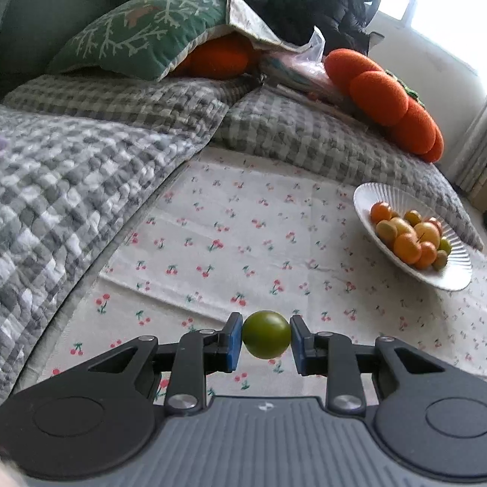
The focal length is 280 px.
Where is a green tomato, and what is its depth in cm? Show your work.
Pixel: (266, 330)
Edge pixels: (266, 310), (266, 359)
Size in pixels = 359 - 310 = 49 px
Physical size: about 2.6 cm
Distance from the camera = focal length * physical size / size in pixels = 280 * 2.6 / 49 = 14.9 cm
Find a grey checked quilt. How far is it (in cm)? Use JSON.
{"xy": [266, 124], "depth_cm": 41.7}
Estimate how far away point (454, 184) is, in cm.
201.6
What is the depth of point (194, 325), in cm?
22.0
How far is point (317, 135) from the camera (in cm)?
43.5
